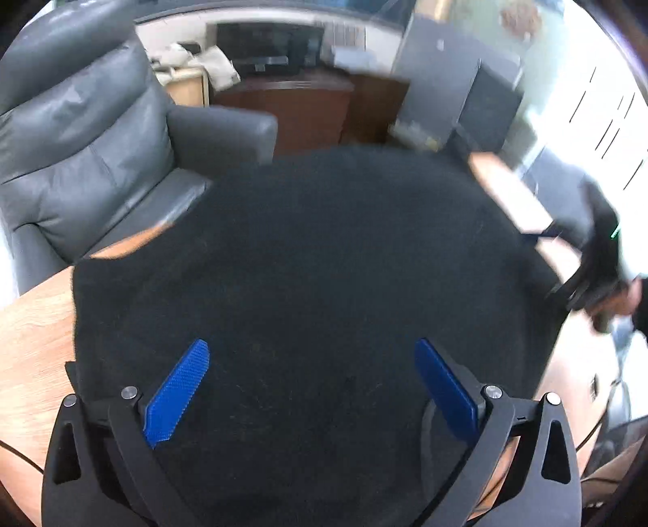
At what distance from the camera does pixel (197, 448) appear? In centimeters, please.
It's roughly 12.3 cm from the lens.
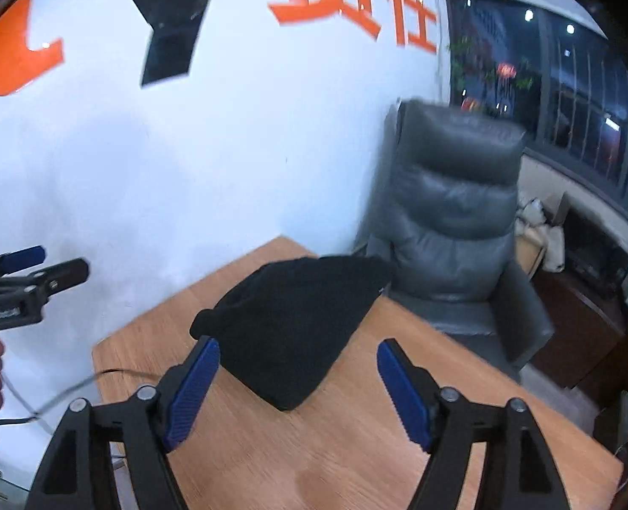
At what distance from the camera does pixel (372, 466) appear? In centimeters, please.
It's roughly 31.7 cm from the lens.
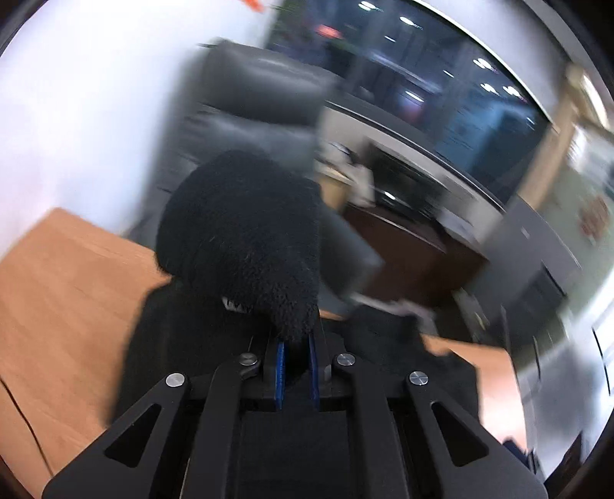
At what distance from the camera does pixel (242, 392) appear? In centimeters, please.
It's roughly 6.4 cm from the lens.
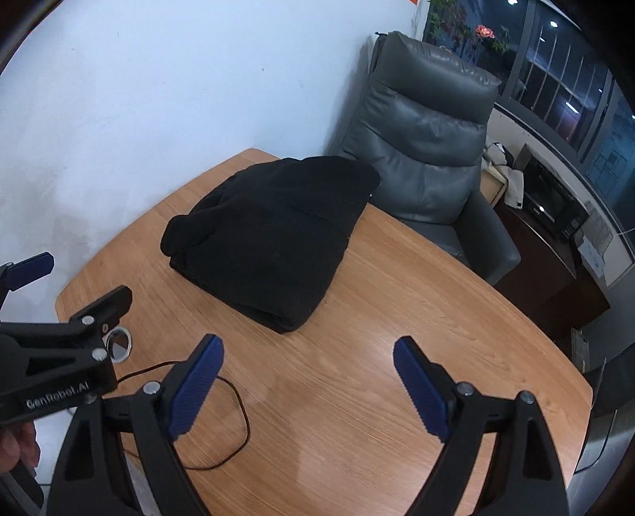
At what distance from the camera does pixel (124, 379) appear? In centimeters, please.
It's roughly 29.9 cm from the lens.
